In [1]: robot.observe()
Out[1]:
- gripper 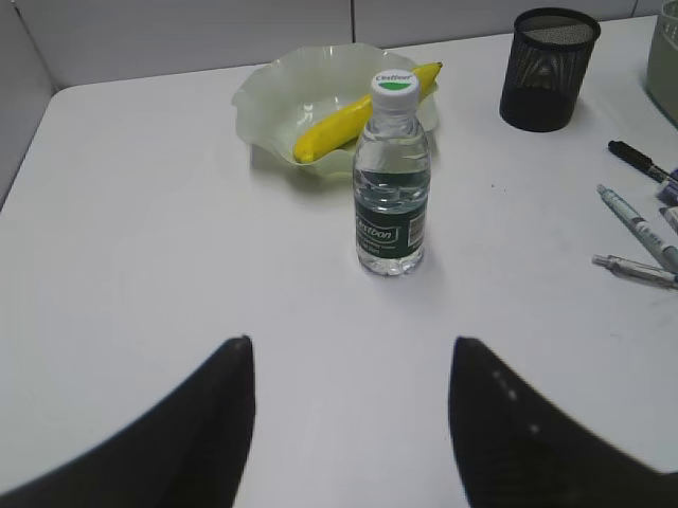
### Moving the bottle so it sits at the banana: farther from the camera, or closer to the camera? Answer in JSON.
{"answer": "farther"}

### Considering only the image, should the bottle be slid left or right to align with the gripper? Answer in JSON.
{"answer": "left"}

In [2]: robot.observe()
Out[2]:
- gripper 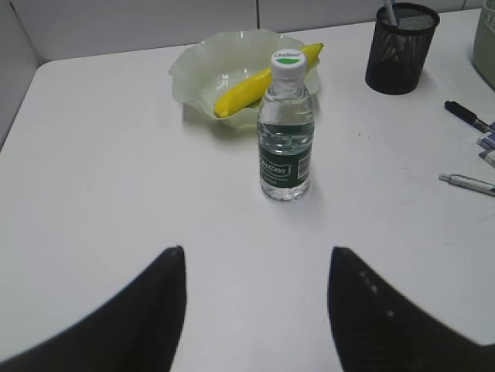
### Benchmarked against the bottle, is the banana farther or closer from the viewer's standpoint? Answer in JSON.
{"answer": "farther"}

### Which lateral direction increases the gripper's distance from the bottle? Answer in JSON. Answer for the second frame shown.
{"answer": "left"}

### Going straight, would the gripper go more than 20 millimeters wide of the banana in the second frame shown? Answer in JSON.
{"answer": false}

